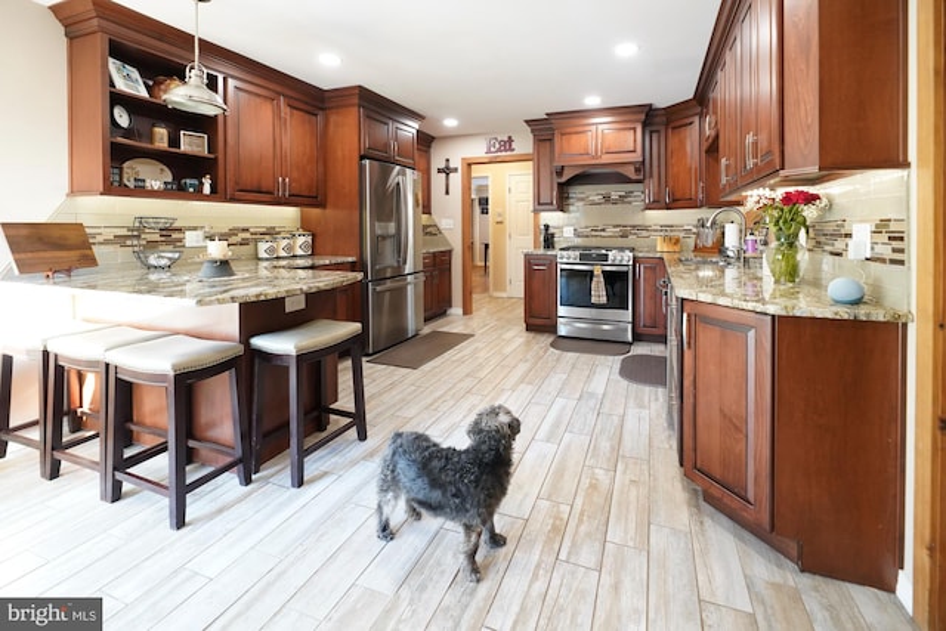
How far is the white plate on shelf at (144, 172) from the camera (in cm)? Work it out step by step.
Edges: (121, 172), (173, 176)
Actual size ≈ 34.5 cm
Size in pixels = √((173 − 121)² + (176 − 172)²) = 52 px
Focal length ≈ 500 px
Distance from the camera = focal length × actual size / size in pixels = 500 × 34.5 / 52 = 331.7 cm
